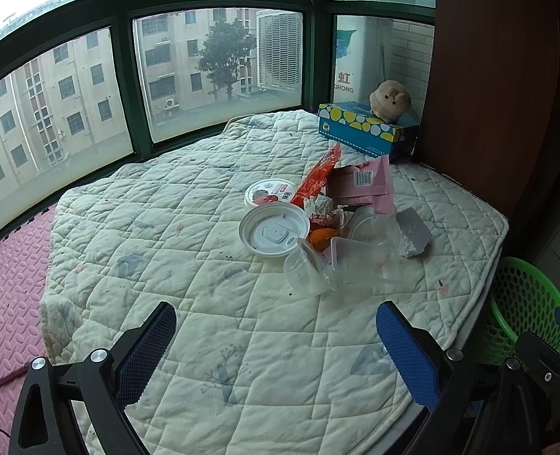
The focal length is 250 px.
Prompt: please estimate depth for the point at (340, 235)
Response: Roughly 305 mm

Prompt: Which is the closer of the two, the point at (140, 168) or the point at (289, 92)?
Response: The point at (140, 168)

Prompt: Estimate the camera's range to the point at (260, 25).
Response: Roughly 575 mm

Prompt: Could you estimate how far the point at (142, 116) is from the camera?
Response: Roughly 513 mm

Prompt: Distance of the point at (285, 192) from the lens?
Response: Roughly 393 mm

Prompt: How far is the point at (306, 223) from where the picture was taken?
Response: Roughly 327 mm

